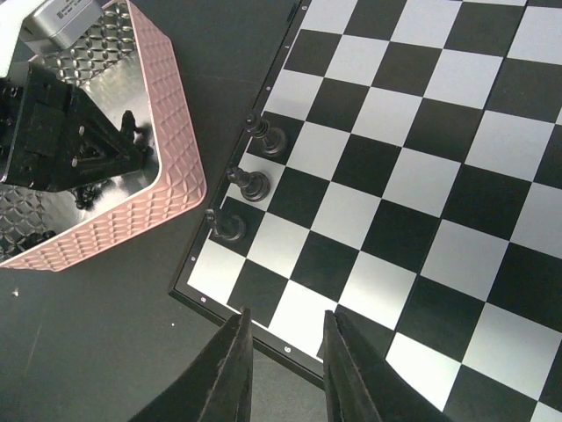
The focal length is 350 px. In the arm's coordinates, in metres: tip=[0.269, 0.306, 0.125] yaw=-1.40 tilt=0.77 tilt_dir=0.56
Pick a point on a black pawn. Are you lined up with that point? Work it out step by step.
Black pawn: pixel (255, 185)
Spot straight below the gripper: (349, 316)
Offset right in the image ≈ -0.053 m
Offset up in the image ≈ 0.077 m
Image right, in the arm's axes = (cos(yaw), sin(yaw)) = (cos(-1.40), sin(-1.40)) = (0.170, -0.985)
Image up, in the arm's axes = (-sin(yaw), cos(yaw)) = (0.985, 0.170)
Move = offset right · image right + offset up · image up = -0.053 · (0.170, -0.985) + 0.077 · (0.985, 0.170) = (0.067, 0.065) m
Target = tip + move = (0.269, 0.306) + (0.067, 0.065) = (0.336, 0.371) m
Length of the move = √(0.067² + 0.065²) = 0.093 m
Lined up (within 0.02 m)? 0.093 ≥ 0.02, so no
